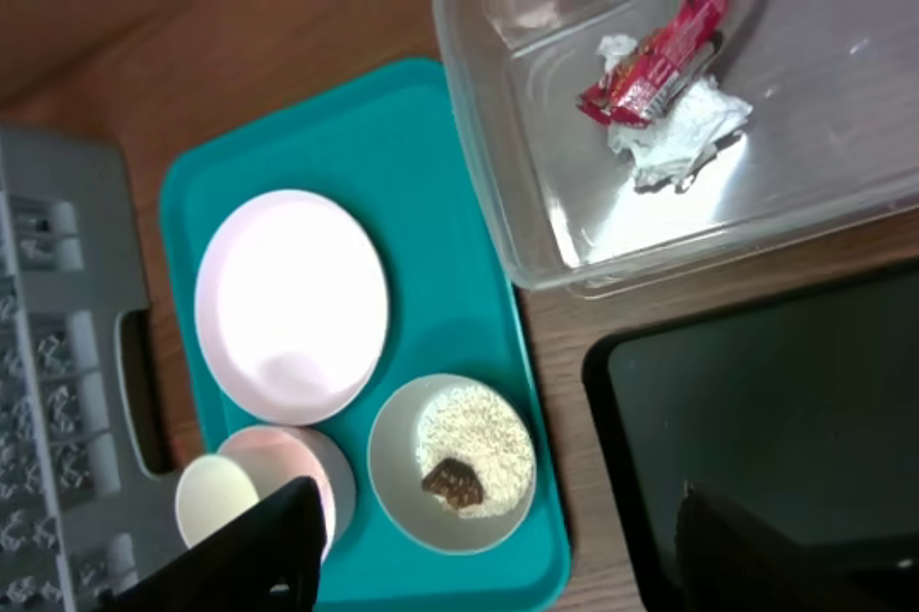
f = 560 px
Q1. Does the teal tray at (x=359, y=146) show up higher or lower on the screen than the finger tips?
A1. higher

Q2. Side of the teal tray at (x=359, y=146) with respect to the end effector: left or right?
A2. left

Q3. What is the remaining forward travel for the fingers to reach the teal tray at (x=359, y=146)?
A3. approximately 38.1 cm

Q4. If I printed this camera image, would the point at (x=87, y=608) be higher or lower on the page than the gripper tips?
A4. lower

